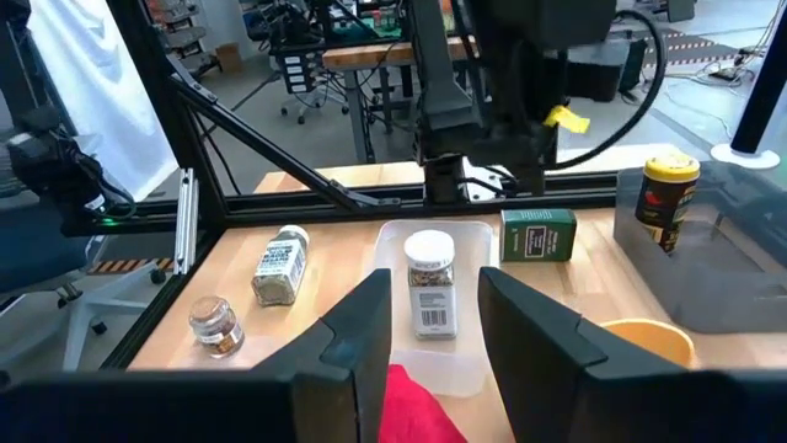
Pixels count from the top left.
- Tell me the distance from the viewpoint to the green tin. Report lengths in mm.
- approx. 466 mm
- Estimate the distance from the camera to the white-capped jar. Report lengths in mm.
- approx. 359 mm
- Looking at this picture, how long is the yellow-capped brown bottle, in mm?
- approx. 85 mm
